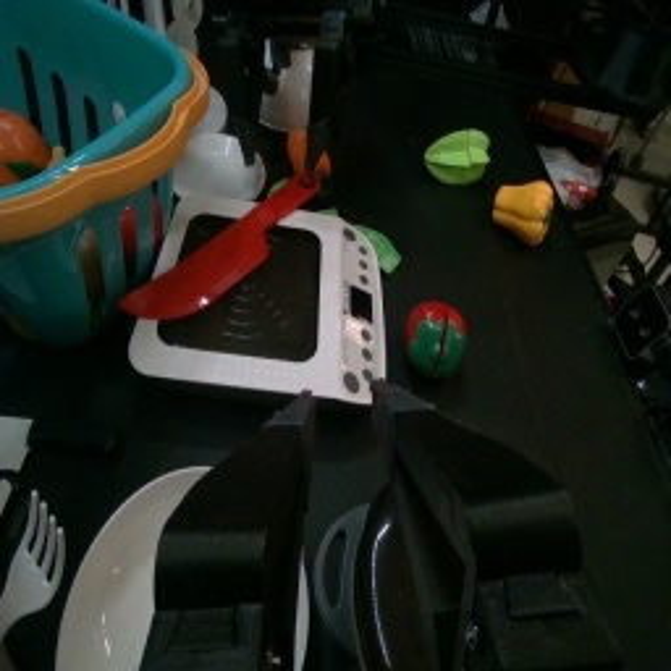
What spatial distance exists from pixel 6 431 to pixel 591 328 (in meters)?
0.470

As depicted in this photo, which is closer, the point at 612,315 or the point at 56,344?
the point at 56,344

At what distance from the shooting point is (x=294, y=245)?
32.8 centimetres

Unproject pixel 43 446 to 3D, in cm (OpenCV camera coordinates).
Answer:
(-17.6, 4.8, 24.4)

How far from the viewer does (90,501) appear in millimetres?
236

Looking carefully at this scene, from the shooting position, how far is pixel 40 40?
1.020ft

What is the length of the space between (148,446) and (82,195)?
122mm

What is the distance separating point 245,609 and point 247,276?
25.0cm

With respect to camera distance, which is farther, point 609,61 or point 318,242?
point 609,61

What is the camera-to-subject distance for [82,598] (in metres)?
0.193

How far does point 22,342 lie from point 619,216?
110.7 cm

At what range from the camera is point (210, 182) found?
1.262 ft

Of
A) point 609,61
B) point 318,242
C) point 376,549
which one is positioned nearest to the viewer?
point 376,549

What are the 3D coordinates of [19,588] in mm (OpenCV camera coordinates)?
(-156, 92, 201)

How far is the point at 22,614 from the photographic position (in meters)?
0.200

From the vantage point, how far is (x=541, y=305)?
0.397 m

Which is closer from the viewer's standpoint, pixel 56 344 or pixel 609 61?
pixel 56 344

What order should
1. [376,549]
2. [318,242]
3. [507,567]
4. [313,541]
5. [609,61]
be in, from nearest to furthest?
[507,567], [376,549], [313,541], [318,242], [609,61]

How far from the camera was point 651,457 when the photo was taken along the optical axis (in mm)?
325

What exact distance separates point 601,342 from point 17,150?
51.6 cm

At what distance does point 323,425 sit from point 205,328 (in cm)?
9.4

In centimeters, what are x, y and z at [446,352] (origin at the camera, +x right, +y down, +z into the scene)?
(8.1, 0.7, 30.3)

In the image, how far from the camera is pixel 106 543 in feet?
0.666
